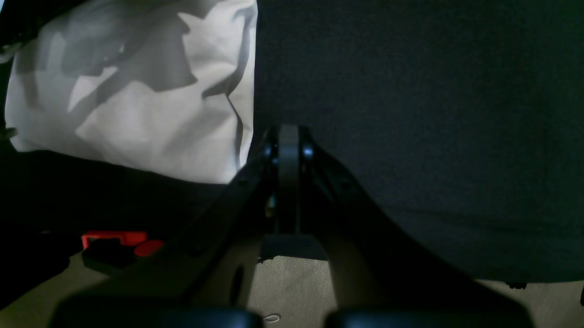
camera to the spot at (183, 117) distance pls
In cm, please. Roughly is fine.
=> 20
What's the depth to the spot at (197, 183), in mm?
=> 215
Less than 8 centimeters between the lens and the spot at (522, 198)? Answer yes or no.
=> no
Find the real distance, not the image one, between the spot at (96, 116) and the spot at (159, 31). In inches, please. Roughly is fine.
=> 3
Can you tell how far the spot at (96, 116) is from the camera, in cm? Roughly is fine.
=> 20
